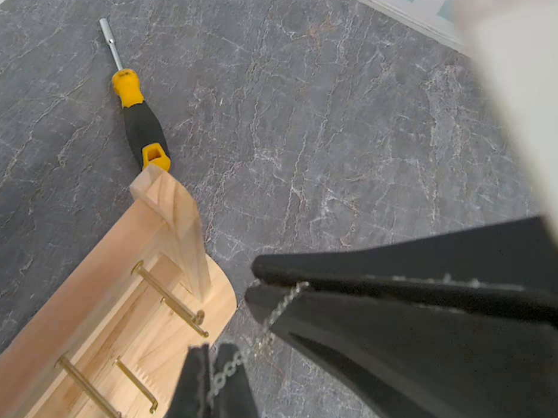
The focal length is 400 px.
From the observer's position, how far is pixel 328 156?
38.6 centimetres

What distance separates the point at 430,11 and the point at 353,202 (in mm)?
276

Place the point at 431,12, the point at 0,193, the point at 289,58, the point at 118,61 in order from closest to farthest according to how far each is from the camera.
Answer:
the point at 0,193 < the point at 118,61 < the point at 289,58 < the point at 431,12

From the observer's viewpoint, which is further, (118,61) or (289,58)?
(289,58)

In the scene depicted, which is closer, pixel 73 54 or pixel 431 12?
pixel 73 54

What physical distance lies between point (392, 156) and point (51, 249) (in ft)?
1.035

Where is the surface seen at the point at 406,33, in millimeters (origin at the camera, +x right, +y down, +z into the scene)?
(136, -182, 446)

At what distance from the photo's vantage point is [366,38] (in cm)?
43.6

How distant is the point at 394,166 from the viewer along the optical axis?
392 mm

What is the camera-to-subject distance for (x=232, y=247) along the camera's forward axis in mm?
345

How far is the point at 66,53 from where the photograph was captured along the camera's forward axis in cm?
37.7

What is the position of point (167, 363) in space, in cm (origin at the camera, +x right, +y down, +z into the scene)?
(-8.3, 10.3, 30.0)

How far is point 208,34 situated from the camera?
41.1cm

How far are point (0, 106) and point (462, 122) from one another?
455mm

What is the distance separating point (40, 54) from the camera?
1.221 feet

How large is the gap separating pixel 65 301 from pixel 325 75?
13.44 inches

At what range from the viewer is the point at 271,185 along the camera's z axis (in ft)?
1.207
